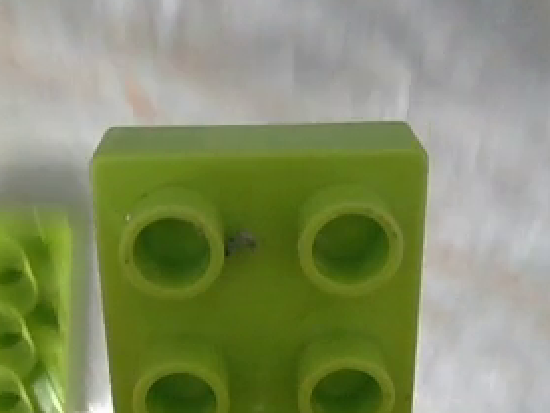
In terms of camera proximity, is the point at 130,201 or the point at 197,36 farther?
the point at 197,36

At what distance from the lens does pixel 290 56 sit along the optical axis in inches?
7.91

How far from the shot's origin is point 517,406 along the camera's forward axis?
215 millimetres

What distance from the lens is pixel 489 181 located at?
206mm

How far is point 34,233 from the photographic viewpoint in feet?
0.61

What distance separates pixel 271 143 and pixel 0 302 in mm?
136

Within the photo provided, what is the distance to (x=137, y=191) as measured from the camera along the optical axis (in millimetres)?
71

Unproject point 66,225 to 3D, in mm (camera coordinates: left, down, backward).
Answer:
(51, 4, -187)

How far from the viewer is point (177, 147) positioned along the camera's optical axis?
2.84 inches

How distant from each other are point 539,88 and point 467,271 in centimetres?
5.1

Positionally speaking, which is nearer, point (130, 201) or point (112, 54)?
point (130, 201)

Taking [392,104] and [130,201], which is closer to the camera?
[130,201]

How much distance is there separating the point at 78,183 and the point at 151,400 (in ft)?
0.45

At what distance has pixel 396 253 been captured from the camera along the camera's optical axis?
0.07 meters

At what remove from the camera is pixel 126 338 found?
0.248ft

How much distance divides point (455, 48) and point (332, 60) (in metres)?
0.03

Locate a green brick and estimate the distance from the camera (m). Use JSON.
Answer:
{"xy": [263, 360], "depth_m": 0.077}

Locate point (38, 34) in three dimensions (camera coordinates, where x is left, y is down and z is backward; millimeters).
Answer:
(62, -45, -200)
